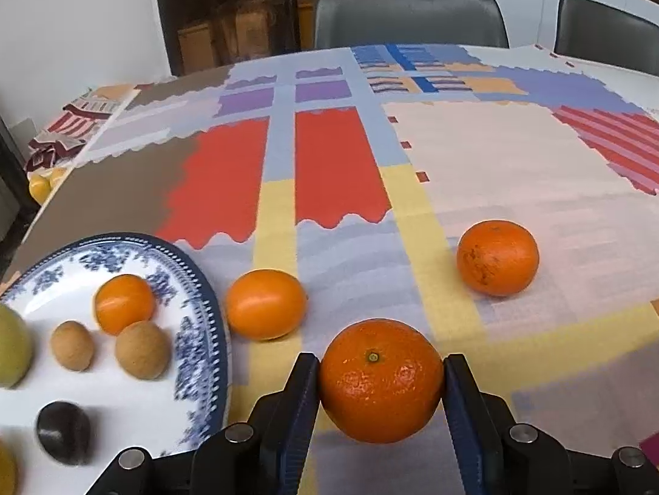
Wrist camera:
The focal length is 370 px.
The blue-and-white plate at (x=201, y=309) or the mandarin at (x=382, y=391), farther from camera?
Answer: the blue-and-white plate
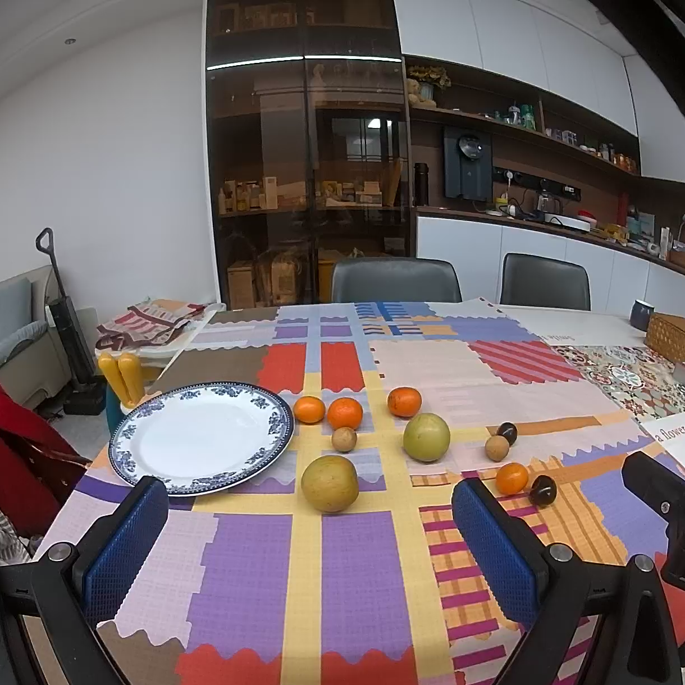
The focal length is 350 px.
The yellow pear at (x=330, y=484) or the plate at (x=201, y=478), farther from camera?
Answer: the plate
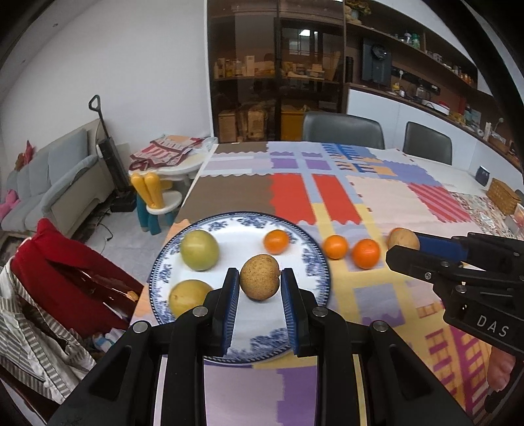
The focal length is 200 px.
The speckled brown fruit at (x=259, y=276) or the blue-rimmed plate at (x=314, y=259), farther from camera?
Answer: the blue-rimmed plate
